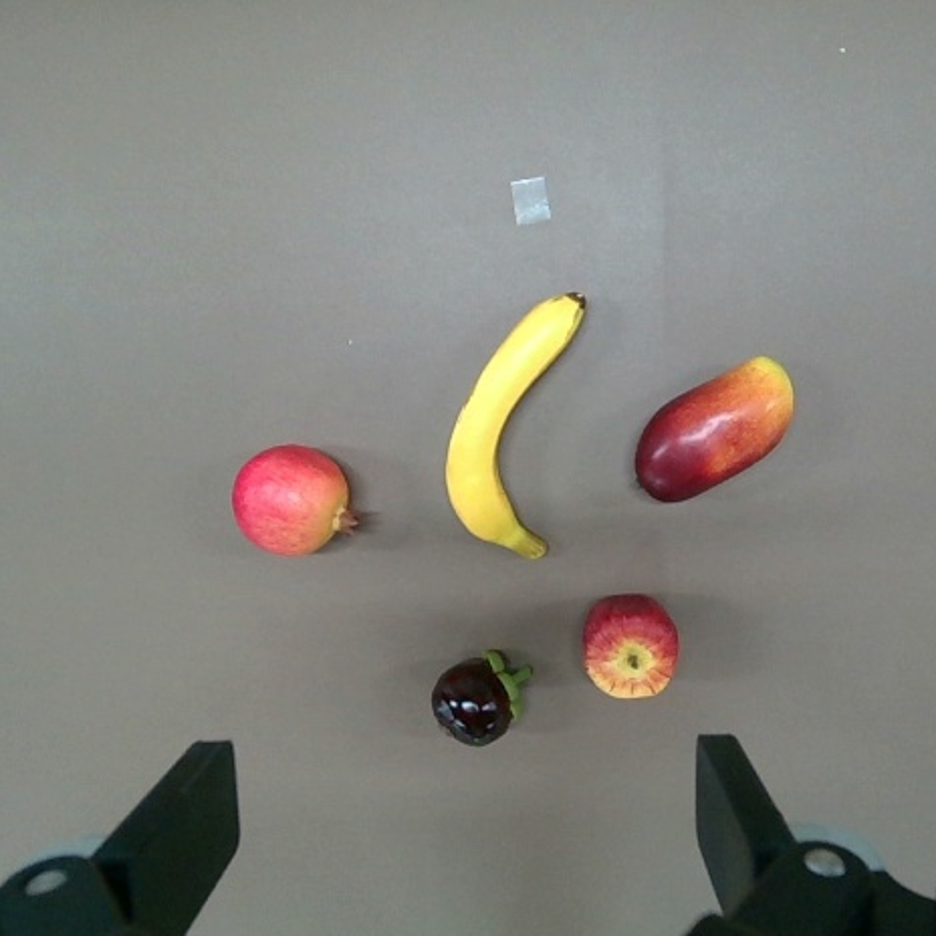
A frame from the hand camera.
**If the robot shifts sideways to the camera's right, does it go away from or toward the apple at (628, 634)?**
toward

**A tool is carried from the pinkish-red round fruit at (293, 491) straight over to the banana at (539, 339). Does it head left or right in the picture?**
right

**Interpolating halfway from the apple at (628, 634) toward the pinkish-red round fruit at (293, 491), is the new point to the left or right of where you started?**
left

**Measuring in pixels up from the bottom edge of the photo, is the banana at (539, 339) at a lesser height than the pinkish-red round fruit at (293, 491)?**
no

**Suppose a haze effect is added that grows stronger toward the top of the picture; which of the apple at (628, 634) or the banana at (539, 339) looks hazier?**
the banana

